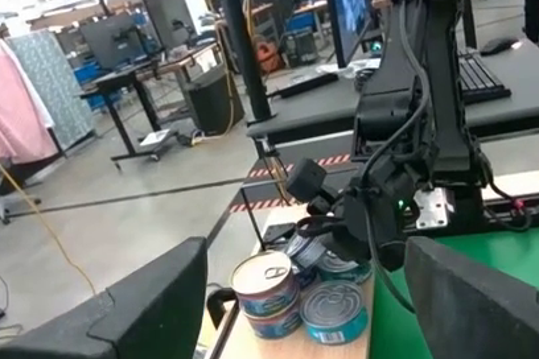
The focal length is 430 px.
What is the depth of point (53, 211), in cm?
409.9
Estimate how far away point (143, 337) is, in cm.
6.5
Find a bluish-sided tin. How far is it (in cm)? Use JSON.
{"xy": [334, 314], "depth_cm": 53.4}
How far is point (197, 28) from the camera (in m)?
5.159
